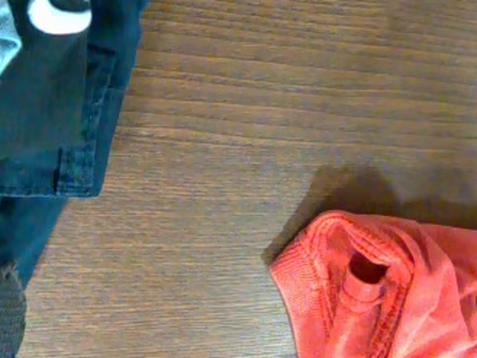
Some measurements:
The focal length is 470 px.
**How far is the white swoosh laterally from where the fingertips are? Measure in inches. Round it.**
Left 2 in.

**how far is the white swoosh in front of gripper along the direction its pointing
Measure in inches. Round it.**
2 in.

